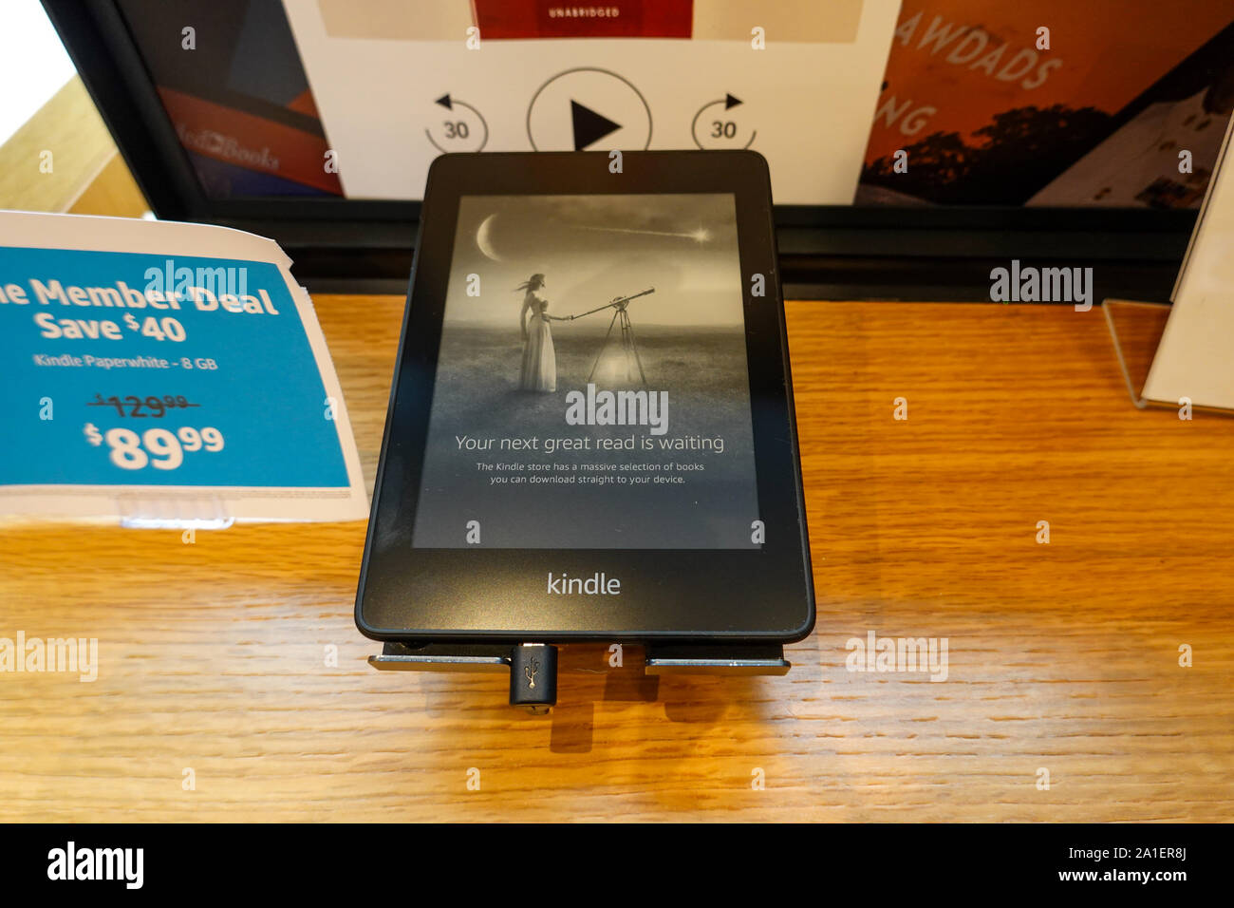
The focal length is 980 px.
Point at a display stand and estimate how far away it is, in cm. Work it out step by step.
Position in the image: (543, 665)
Edges: (373, 665), (791, 665)
Apparent size = 791 − 373 = 418 px
Real size ≈ 11.1 cm
Distance = focal length × real size / apparent size = 980 × 11.1 / 418 = 26.0 cm
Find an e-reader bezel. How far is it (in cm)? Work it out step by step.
Position in the image: (645, 574)
Edges: (567, 640), (626, 155)
Apparent size = √((626 − 567)² + (640 − 155)²) = 489 px
Real size ≈ 13.4 cm
Distance = focal length × real size / apparent size = 980 × 13.4 / 489 = 26.9 cm
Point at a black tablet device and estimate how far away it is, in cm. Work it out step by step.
Position in the image: (592, 410)
Edges: (567, 640), (615, 155)
Apparent size = √((615 − 567)² + (640 − 155)²) = 487 px
Real size ≈ 14.4 cm
Distance = focal length × real size / apparent size = 980 × 14.4 / 487 = 29.0 cm
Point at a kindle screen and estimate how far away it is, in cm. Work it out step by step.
Position in the image: (592, 379)
Edges: (563, 547), (622, 197)
Apparent size = √((622 − 563)² + (547 − 197)²) = 355 px
Real size ≈ 10.7 cm
Distance = focal length × real size / apparent size = 980 × 10.7 / 355 = 29.5 cm
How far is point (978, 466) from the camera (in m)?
0.34
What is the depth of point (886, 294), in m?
0.38
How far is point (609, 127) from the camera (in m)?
0.36
